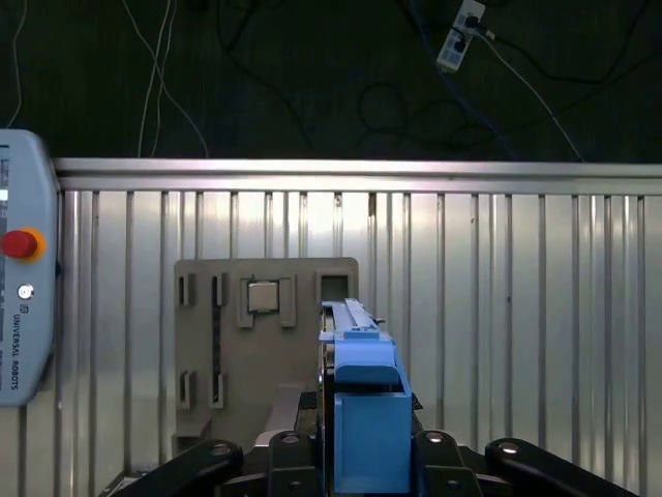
- Which is farther out, the slatted table at pixel (517,311) or the power strip at pixel (459,31)?
A) the slatted table B) the power strip
- B
- Determine whether the disk at pixel (365,385) is located at a distance greater than 6 cm from the camera.
A) Yes B) No
- A
- am i right that the red button at pixel (20,243) is further from camera than the surface at (226,32)
A) No B) Yes
- A
- Which one is more distant from the lens: the surface at (261,280) or the surface at (628,120)?
A) the surface at (628,120) B) the surface at (261,280)
- A
- How far into the scene is the grey fixture plate at pixel (264,343), counting from the camera?
A) 46.2 cm B) 76.4 cm
- A
- Of the surface at (531,94) and the surface at (251,324), which is a longer way from the camera?
A) the surface at (251,324) B) the surface at (531,94)
- B
